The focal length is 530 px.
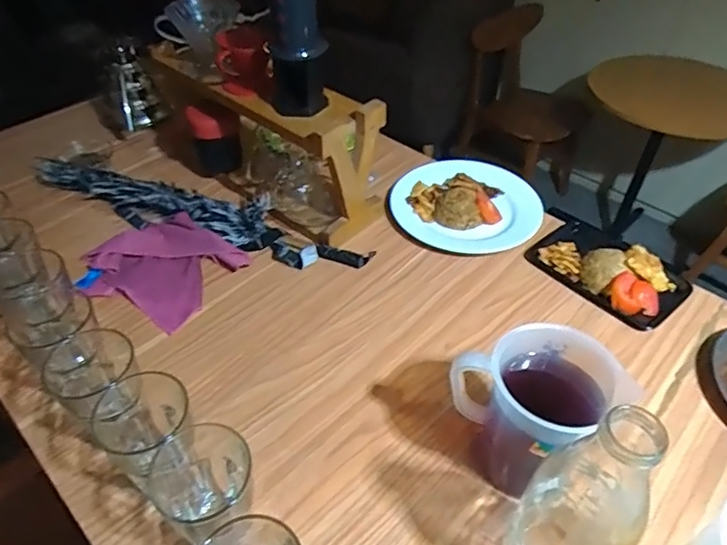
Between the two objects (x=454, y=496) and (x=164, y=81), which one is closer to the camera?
(x=454, y=496)

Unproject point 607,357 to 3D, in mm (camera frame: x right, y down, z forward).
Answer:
(231, 80, 504)

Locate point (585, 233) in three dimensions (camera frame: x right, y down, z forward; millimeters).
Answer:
(380, -66, 909)

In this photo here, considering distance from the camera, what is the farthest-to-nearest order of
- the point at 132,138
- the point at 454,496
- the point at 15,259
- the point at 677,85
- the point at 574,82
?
1. the point at 574,82
2. the point at 677,85
3. the point at 132,138
4. the point at 15,259
5. the point at 454,496

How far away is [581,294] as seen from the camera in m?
0.796

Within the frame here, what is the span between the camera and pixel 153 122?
111.1 cm

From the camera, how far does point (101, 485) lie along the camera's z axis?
0.580 metres

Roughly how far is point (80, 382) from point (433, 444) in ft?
1.339

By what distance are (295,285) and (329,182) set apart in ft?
0.593

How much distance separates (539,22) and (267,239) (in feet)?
7.031

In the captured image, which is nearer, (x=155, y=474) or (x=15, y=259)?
(x=155, y=474)

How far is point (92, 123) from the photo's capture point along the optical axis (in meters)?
1.103

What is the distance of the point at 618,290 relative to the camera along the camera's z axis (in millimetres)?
764

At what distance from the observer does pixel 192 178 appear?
3.231 ft

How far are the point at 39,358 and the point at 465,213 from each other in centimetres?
63.3

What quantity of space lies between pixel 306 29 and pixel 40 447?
2.016ft

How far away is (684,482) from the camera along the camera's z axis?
23.51 inches

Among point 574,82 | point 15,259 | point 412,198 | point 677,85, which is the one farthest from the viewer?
point 574,82

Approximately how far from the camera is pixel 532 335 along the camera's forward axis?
20.89 inches

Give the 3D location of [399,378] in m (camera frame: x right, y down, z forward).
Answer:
(0.046, 0.137, 0.687)

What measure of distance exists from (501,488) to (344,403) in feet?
0.670

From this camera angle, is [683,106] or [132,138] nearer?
[132,138]

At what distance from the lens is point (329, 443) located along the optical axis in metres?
0.621
